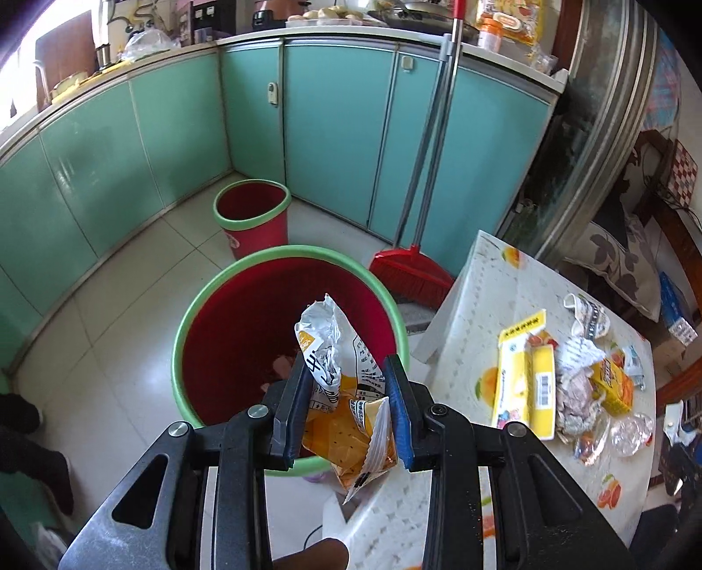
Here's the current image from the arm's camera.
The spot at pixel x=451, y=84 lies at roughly 0.401 m from the camera.
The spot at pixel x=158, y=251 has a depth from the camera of 0.929 m.
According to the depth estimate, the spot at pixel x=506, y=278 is 0.367 m from the camera.
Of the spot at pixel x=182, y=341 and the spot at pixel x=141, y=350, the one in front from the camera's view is the spot at pixel x=182, y=341.
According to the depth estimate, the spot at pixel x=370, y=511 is 0.182 m from the camera.
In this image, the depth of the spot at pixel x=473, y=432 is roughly 0.065 m.
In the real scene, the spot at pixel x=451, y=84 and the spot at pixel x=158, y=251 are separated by 1.164 m, point to point.
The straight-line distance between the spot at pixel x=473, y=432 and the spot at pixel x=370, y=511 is 0.198 m.
